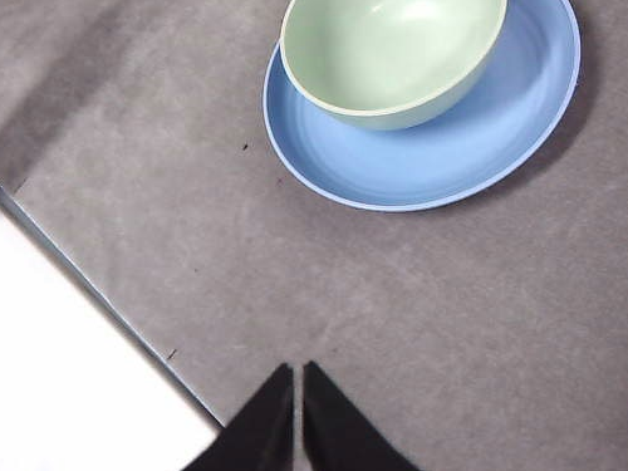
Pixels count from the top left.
**Guess how far the point at (x=622, y=362) is from the lens.**
29.3 centimeters

**Guess how far the plate at (x=486, y=135) is from the lens.**
36.1 centimeters

**Guess how far the bowl at (x=395, y=28) is from the lens.**
40.4 centimeters

**Guess how far the point at (x=381, y=210) is from the lens.**
34.9 centimeters

**Guess how far the point at (x=594, y=427) is from the lens.**
28.7 centimeters

**Guess how far the point at (x=171, y=74) is from the lens.**
46.7 centimeters

**If I drew a straight line from the bowl at (x=395, y=28) to the plate at (x=486, y=135), how long would it be?**
10.6 centimeters

**Would the point at (x=626, y=57) be more than 70 centimeters from the camera in this shot? Return a boolean.**
False

